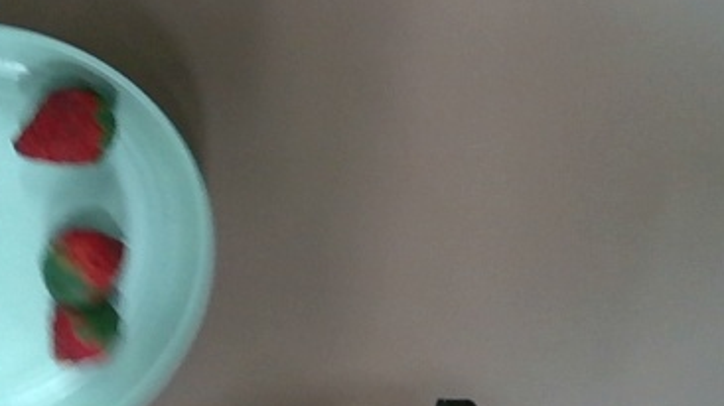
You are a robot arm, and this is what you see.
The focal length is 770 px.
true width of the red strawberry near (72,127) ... 2.9 centimeters
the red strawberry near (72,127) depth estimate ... 29.2 centimeters
